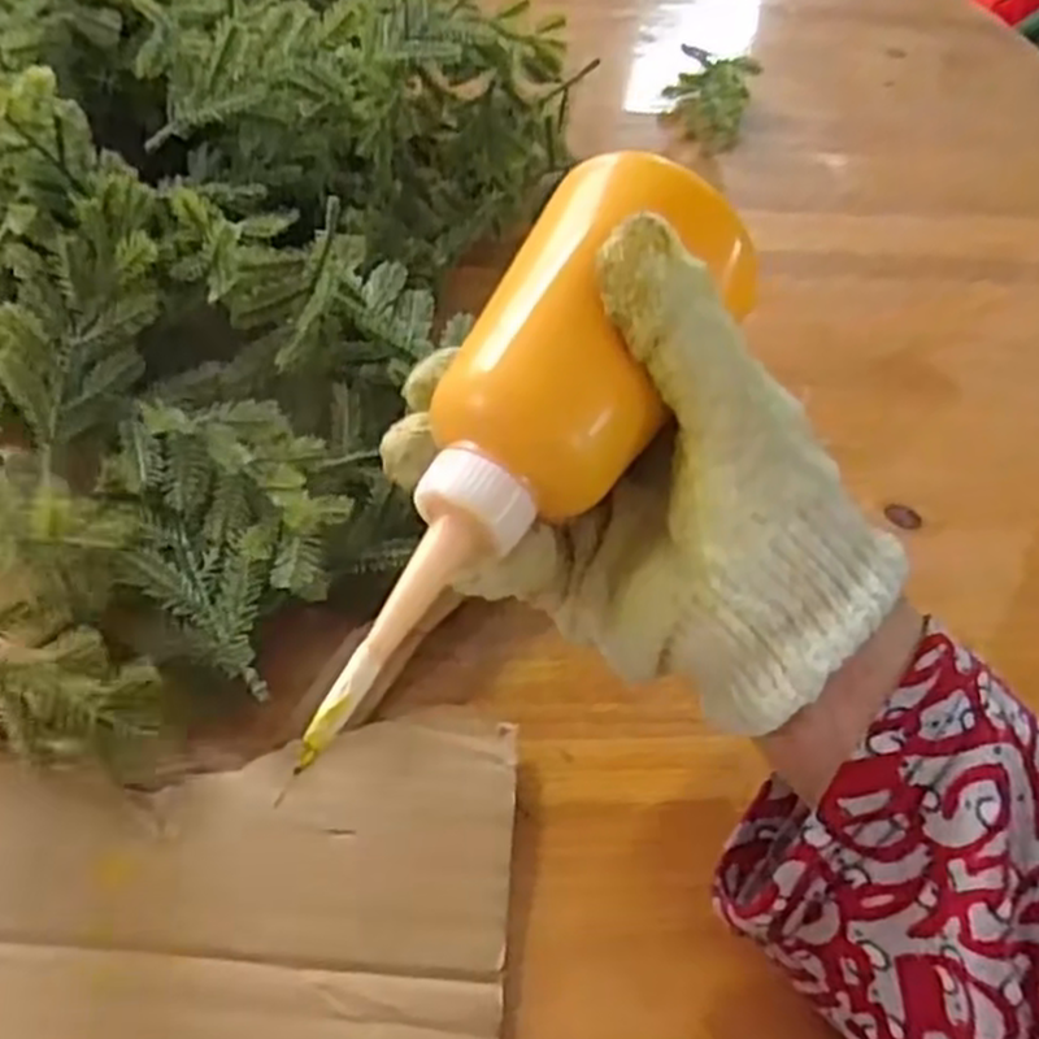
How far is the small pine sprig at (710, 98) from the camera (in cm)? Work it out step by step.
Edges: (742, 55), (708, 154)
Real size ≈ 6.5 cm
Size in pixels = sqrt((742 - 708)^2 + (154 - 55)^2) = 105 px
Focal length ≈ 1020 px
Distance = focal length * real size / size in pixels = 1020 * 6.5 / 105 = 63.1 cm
